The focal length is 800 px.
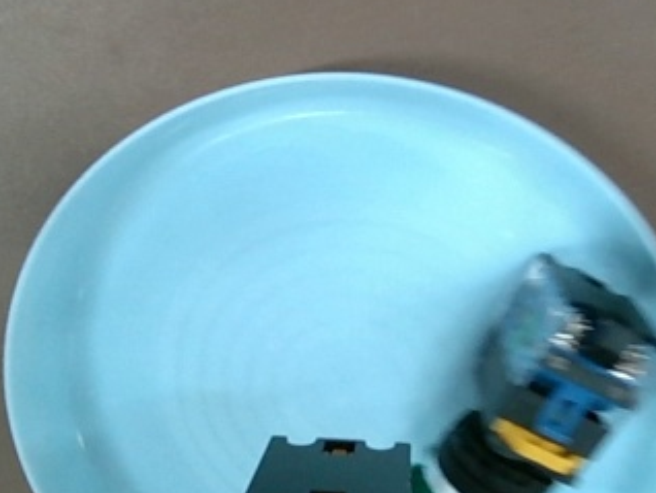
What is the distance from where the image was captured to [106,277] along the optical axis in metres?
0.224

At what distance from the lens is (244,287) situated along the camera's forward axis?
223 millimetres

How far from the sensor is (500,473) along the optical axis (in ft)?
0.655

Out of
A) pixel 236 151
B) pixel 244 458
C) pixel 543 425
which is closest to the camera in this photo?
pixel 543 425

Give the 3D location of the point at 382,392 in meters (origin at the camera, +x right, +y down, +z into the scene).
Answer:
(0.016, 0.042, 0.229)

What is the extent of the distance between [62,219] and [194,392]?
63mm

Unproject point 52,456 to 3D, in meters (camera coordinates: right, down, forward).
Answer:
(-0.079, 0.060, 0.234)

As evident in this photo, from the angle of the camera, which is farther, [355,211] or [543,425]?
[355,211]

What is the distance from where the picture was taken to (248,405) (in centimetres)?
23.5

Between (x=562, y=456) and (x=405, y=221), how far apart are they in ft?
0.234

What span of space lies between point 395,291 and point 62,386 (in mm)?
98

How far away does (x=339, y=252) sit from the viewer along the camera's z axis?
0.217 meters

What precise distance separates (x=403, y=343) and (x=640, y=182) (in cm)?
7.7

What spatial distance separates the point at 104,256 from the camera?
8.72 inches

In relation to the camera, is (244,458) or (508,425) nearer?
(508,425)

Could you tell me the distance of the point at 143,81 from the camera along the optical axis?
0.690 ft

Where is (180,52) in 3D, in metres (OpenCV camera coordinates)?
(-0.037, -0.050, 0.207)

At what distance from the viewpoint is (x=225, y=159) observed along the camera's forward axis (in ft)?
0.692

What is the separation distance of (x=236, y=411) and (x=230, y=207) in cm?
6.2

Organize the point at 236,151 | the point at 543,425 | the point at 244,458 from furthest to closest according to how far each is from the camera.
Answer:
the point at 244,458, the point at 236,151, the point at 543,425

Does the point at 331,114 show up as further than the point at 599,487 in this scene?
No

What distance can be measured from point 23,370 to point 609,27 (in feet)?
0.588

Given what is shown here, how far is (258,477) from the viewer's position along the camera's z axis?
14.4 centimetres
